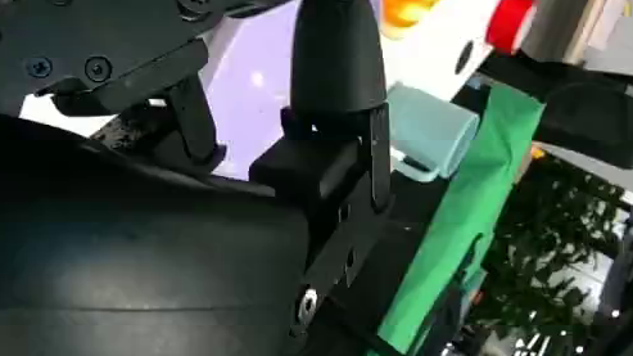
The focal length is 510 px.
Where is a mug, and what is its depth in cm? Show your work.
Location: (432, 131)
Edges: (406, 175), (437, 99)
Apparent size = sqrt((437 - 406)**2 + (175 - 99)**2) = 82 px
Physical size ~ 9.2 cm
Distance = focal length * physical size / apparent size = 510 * 9.2 / 82 = 57.2 cm
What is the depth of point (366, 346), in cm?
84.5
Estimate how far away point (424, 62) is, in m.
0.621
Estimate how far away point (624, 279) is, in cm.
432.2
